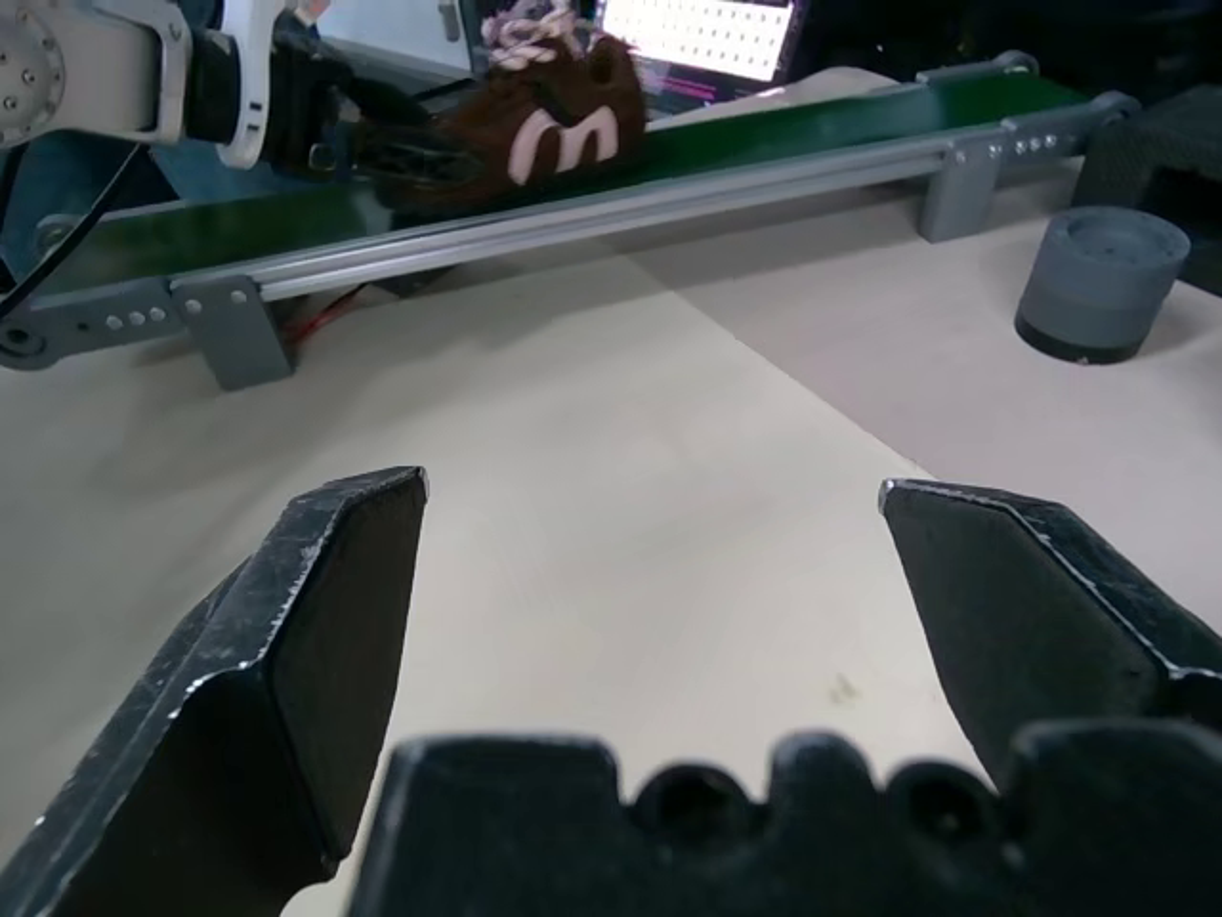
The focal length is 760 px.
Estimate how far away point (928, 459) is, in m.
0.351
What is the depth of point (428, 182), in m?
0.366
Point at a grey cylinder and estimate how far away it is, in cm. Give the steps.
Pixel: (1093, 289)
Edges: (1070, 359), (1130, 209)
Apparent span = sqrt((1130 - 1070)**2 + (359 - 209)**2) = 162 px
Physical span ~ 7.4 cm
Distance from the camera = focal length * physical span / apparent span = 760 * 7.4 / 162 = 34.7 cm
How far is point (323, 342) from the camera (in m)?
0.456
